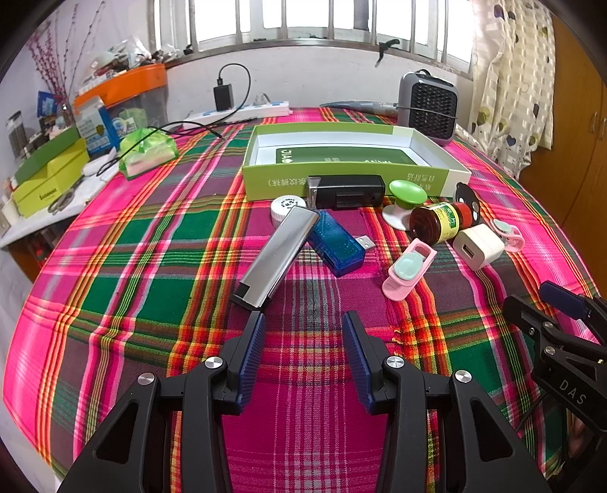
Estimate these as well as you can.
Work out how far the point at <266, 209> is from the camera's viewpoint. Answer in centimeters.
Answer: 19.9 cm
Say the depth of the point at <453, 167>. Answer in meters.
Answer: 0.224 m
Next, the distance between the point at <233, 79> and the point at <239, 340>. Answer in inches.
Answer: 29.9 in
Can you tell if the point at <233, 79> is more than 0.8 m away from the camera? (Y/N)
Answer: N
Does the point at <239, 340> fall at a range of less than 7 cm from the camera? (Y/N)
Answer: N
